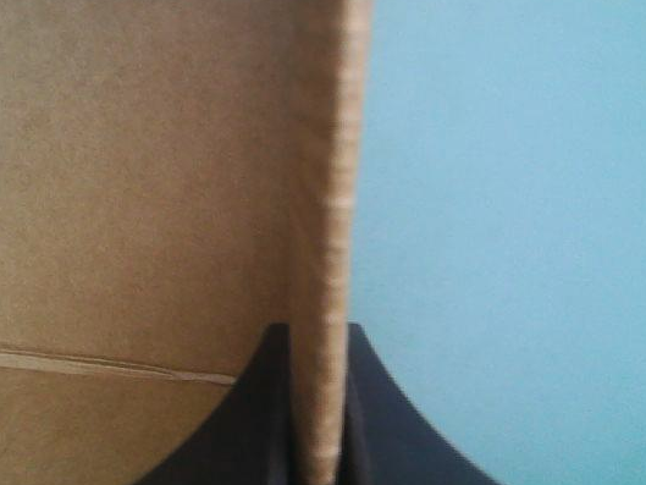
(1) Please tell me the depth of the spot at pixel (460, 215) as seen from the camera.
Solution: around 34.7 cm
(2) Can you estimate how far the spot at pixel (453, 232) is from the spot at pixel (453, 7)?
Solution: around 13.2 cm
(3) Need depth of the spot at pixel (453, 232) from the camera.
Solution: around 34.6 cm
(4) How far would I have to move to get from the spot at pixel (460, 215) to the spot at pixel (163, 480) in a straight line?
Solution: around 29.7 cm
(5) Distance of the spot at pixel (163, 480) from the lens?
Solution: around 6.9 cm
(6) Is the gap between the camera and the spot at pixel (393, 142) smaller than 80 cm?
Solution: yes
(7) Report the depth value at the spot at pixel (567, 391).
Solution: around 34.6 cm
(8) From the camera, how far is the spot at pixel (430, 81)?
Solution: around 34.9 cm
